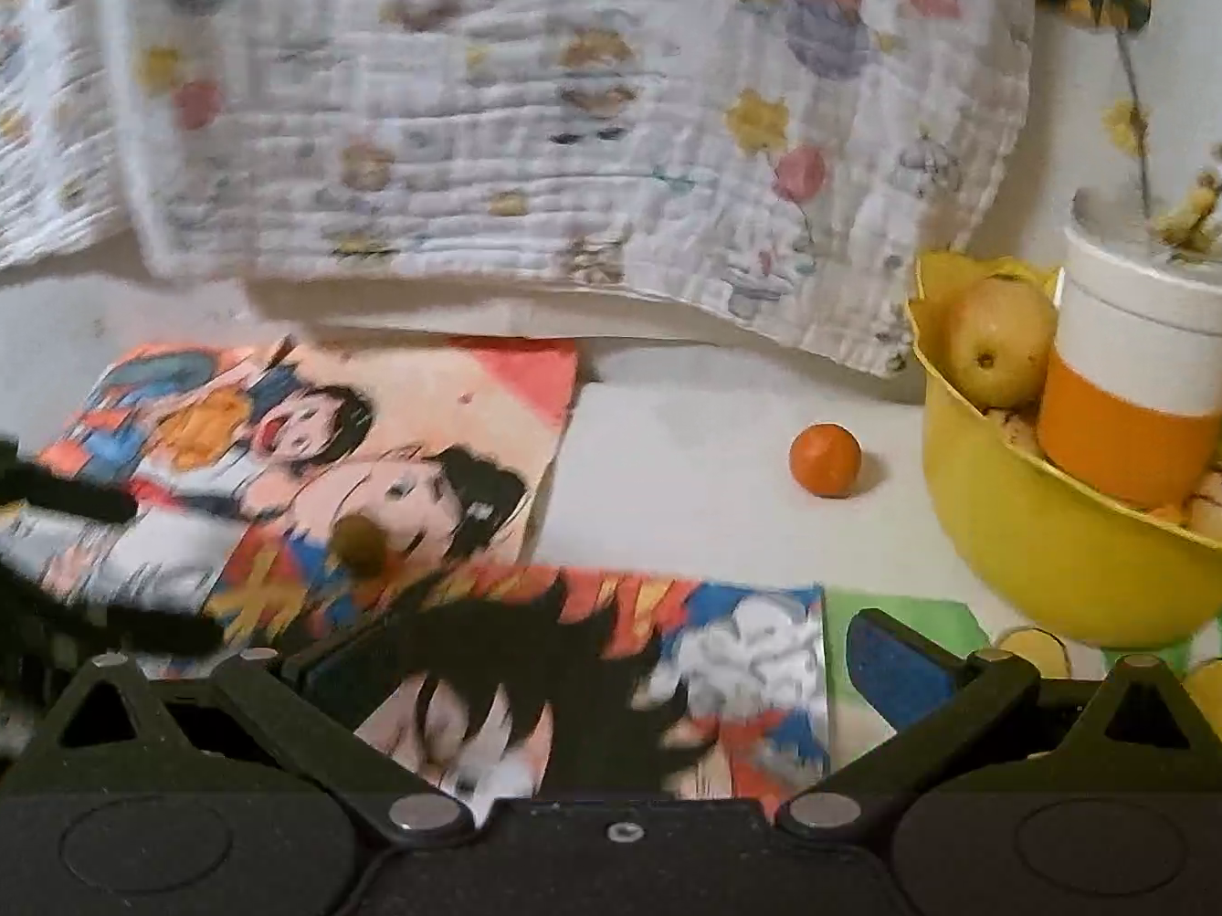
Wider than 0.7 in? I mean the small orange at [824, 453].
yep
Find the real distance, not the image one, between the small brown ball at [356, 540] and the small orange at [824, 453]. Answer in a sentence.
It's about 8.4 in.
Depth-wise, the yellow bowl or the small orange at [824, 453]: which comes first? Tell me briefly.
The yellow bowl.
